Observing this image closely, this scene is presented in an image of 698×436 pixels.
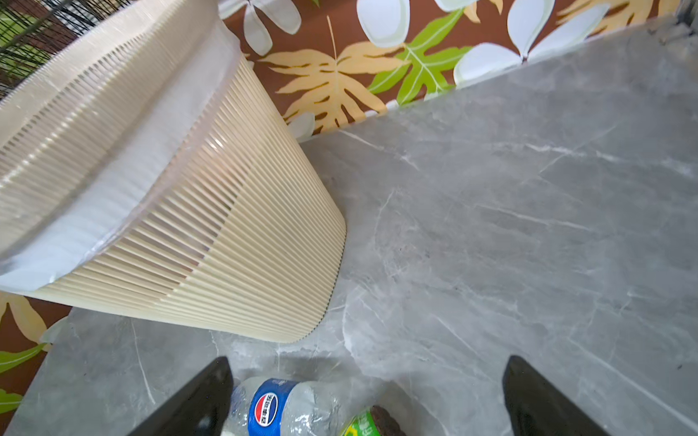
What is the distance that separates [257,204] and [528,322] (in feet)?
0.927

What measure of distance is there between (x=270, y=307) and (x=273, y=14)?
0.403 m

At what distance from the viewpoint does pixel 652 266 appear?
0.250 metres

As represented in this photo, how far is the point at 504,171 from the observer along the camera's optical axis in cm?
36.1

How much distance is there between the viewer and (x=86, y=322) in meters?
0.580

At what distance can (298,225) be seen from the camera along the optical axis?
305 mm

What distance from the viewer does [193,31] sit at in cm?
18.5

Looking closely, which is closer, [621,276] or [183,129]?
[183,129]

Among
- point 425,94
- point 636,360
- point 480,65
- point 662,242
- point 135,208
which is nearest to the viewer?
point 135,208

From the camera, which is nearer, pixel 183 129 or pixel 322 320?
pixel 183 129

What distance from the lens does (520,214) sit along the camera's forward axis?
12.78 inches

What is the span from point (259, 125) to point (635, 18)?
57.9cm

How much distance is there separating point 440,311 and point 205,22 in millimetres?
323

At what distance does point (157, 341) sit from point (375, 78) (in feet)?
1.827

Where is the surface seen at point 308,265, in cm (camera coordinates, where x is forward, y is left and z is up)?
(32.9, 4.5, -5.1)

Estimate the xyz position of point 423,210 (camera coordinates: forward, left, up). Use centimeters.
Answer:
(38.4, -10.5, 1.0)

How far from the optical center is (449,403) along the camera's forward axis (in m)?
0.268

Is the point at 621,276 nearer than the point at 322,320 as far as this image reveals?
Yes

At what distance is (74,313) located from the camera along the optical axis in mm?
617

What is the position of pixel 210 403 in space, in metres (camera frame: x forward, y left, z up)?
(0.088, 0.042, -0.052)

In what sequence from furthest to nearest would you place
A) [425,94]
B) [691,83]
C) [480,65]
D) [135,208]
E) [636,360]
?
1. [425,94]
2. [480,65]
3. [691,83]
4. [636,360]
5. [135,208]

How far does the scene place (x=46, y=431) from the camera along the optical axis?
478 millimetres

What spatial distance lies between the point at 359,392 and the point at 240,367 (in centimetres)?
17.5
